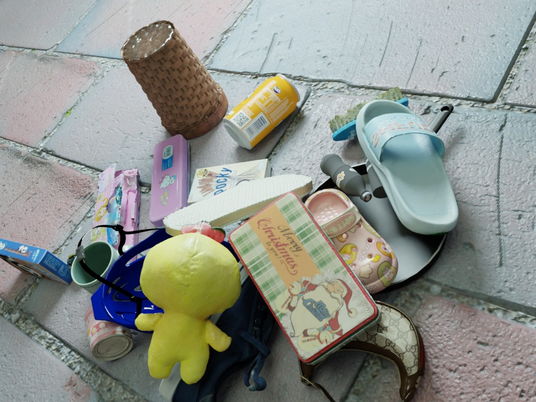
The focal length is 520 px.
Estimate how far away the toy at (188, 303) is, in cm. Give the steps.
Edges: (187, 233), (187, 383)
Real span across the view ≈ 19.5 cm
Span in the image = 383 − 233 = 150 px
Distance from the camera = focal length × real span ÷ span in the image = 520 × 19.5 ÷ 150 = 67.6 cm
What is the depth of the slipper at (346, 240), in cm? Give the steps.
Edges: (317, 191), (389, 285)
Real span across the view ≈ 16.6 cm
Span in the image = √((389 − 317)² + (285 − 191)²) = 118 px
Distance from the camera = focal length × real span ÷ span in the image = 520 × 16.6 ÷ 118 = 73.2 cm
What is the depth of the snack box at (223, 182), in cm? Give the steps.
Edges: (188, 196), (271, 167)
Real span across the view ≈ 16.1 cm
Span in the image = √((271 − 188)² + (196 − 167)²) = 88 px
Distance from the camera = focal length × real span ÷ span in the image = 520 × 16.1 ÷ 88 = 95.1 cm
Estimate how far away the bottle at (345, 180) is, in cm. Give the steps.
Edges: (322, 158), (370, 199)
Real span across the view ≈ 9.8 cm
Span in the image = √((370 − 322)² + (199 − 158)²) = 63 px
Distance from the camera = focal length × real span ÷ span in the image = 520 × 9.8 ÷ 63 = 80.9 cm
